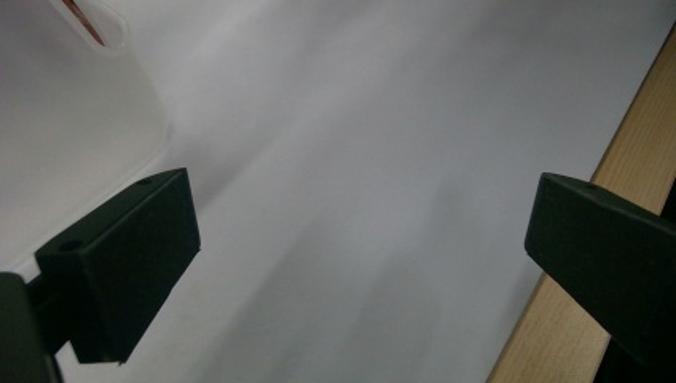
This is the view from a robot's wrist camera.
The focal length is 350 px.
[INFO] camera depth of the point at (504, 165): 150 millimetres
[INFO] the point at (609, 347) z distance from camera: 113 millimetres
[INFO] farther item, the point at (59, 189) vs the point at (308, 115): the point at (308, 115)
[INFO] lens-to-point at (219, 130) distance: 167 millimetres
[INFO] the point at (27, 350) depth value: 44 millimetres
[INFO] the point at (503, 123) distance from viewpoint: 161 millimetres
